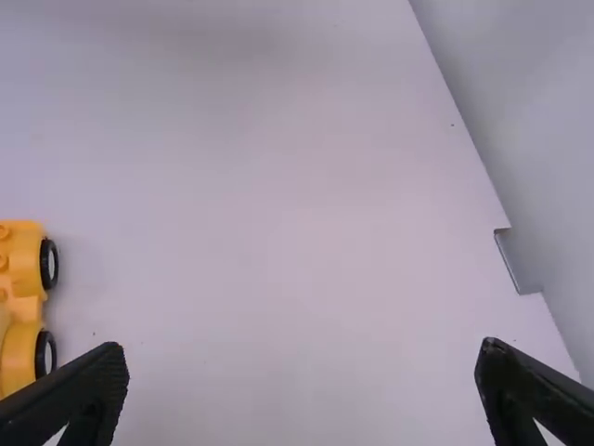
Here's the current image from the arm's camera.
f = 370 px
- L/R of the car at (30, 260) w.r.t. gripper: left
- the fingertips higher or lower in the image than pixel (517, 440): higher
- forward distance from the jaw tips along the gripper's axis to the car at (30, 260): 8.1 cm
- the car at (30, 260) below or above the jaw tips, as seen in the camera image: above
